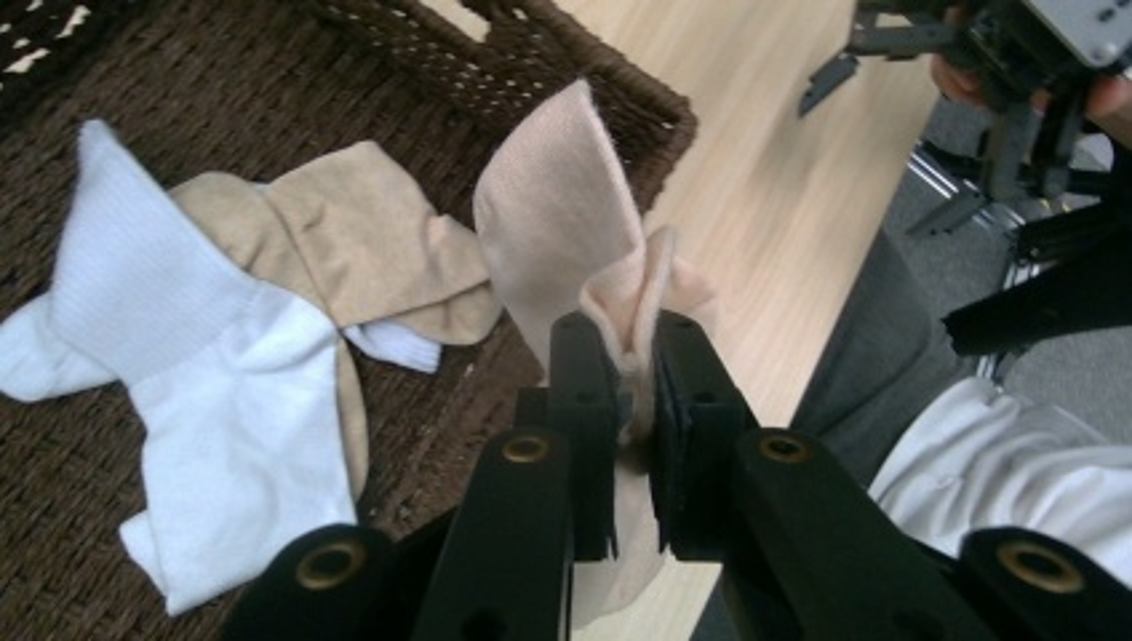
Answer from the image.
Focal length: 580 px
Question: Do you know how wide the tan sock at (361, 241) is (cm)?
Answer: about 7.1 centimeters

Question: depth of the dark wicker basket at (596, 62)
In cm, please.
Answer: about 22.1 centimeters

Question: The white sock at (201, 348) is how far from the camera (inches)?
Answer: about 9.9 inches

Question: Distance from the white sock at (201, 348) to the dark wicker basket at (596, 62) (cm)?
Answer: about 20.6 centimeters

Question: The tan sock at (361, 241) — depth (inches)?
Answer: about 10.9 inches

